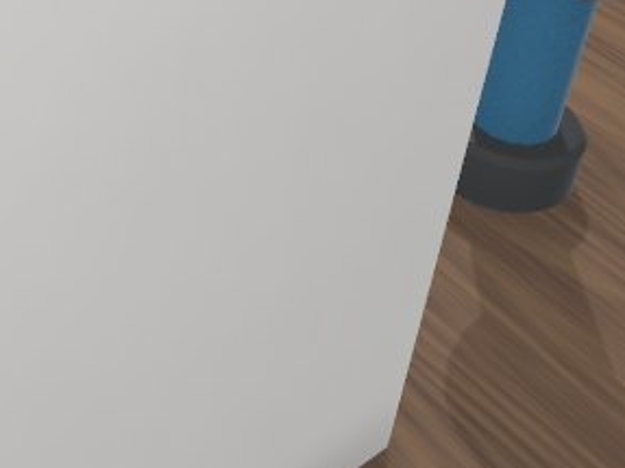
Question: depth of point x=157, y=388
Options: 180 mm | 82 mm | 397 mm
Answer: 397 mm

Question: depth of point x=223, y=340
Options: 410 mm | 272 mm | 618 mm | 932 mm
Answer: 410 mm

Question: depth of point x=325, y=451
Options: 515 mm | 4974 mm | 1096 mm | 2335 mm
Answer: 515 mm

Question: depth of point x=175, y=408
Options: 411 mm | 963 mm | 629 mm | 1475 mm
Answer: 411 mm

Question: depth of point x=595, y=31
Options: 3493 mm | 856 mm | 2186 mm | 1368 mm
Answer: 856 mm

